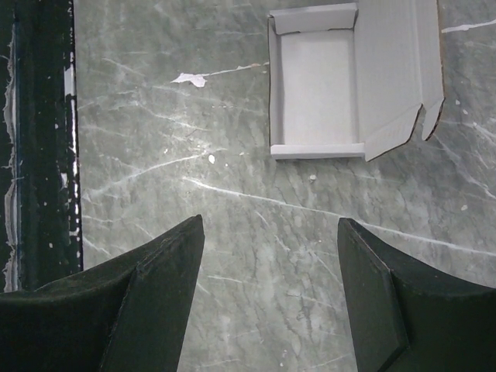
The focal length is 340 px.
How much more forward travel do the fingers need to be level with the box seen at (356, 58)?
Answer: 20.9 centimetres.
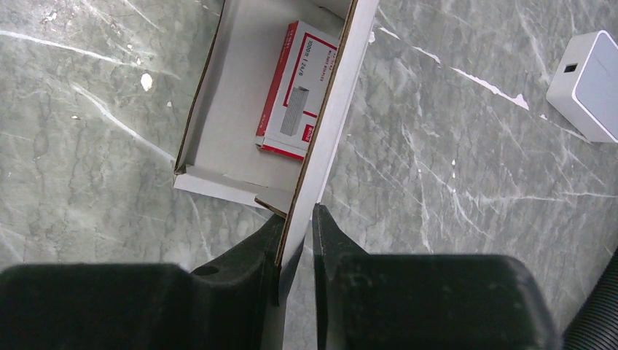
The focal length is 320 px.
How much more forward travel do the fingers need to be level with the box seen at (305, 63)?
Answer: 8.6 centimetres.
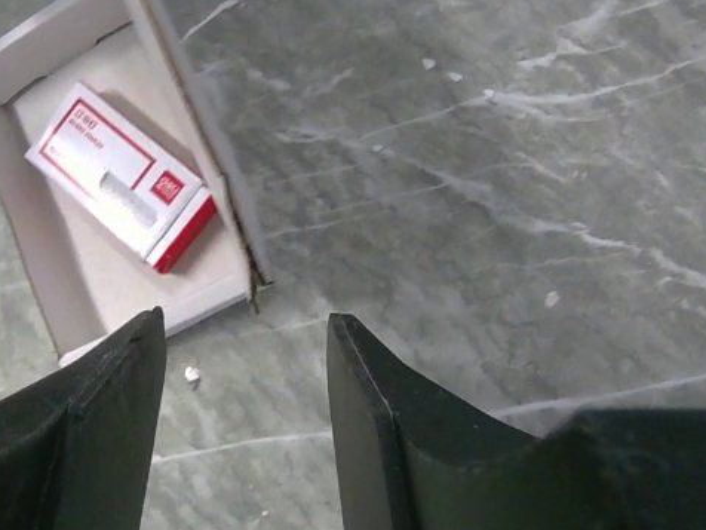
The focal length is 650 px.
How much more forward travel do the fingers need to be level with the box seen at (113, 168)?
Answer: 9.6 centimetres.
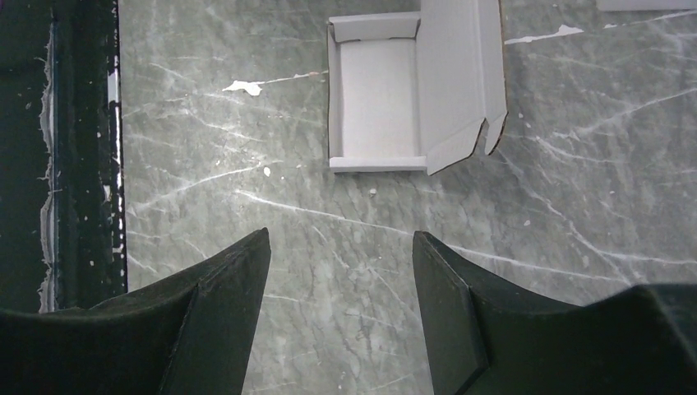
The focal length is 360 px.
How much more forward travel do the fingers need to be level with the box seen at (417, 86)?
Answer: 19.9 centimetres.
